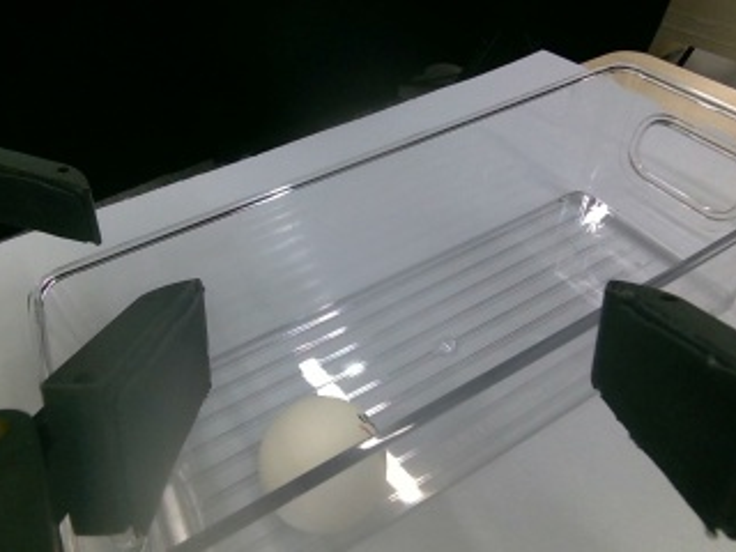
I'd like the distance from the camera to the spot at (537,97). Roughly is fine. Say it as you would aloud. two hundred fifteen millimetres
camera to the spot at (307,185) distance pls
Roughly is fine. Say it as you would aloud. one hundred eighty-one millimetres
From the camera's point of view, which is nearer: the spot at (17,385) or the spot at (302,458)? the spot at (302,458)
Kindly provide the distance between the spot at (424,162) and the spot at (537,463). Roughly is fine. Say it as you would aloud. one hundred twenty-three millimetres
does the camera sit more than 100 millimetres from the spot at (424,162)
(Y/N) Y
